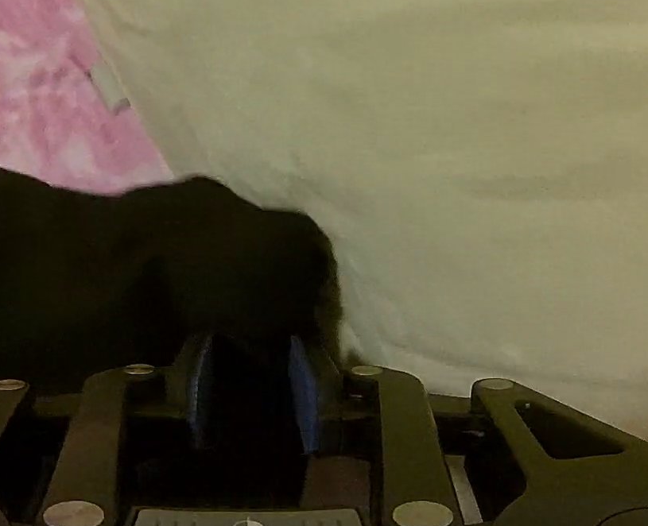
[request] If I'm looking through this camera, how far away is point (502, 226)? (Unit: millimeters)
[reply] It's 109 millimeters away.
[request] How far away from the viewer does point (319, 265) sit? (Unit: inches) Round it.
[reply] The depth is 6 inches.
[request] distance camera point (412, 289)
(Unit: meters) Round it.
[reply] 0.13 meters or so.
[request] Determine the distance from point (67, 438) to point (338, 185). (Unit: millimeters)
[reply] I get 90 millimeters.
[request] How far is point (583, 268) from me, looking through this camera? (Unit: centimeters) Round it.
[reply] Close to 10 centimeters.
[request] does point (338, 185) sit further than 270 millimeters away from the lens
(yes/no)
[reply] no
